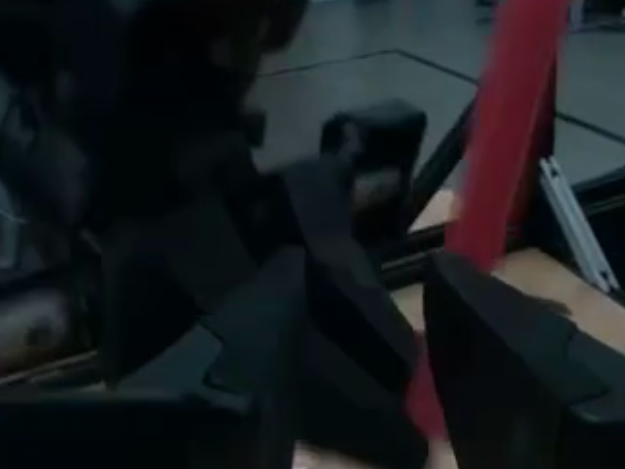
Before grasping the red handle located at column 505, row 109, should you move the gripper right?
yes
